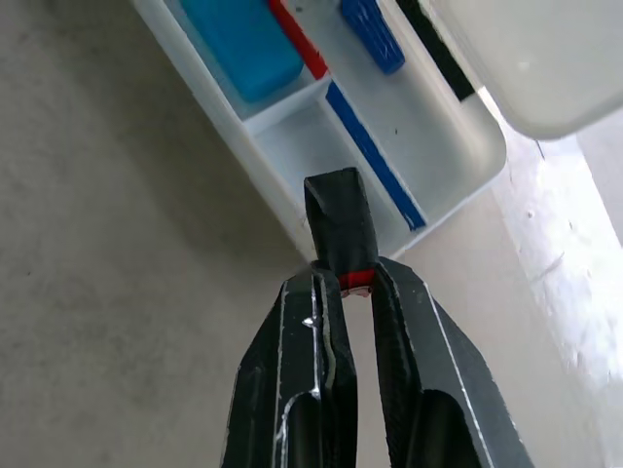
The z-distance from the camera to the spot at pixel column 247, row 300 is 13 centimetres.
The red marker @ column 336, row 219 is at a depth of 10 centimetres.
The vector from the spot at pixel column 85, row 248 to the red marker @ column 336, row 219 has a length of 8 centimetres.
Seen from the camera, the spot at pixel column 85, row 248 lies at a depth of 12 centimetres.
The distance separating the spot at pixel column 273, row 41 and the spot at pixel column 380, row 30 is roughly 4 centimetres.
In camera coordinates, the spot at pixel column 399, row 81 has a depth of 15 centimetres.
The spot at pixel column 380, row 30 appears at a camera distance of 14 centimetres.
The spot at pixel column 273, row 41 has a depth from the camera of 13 centimetres.
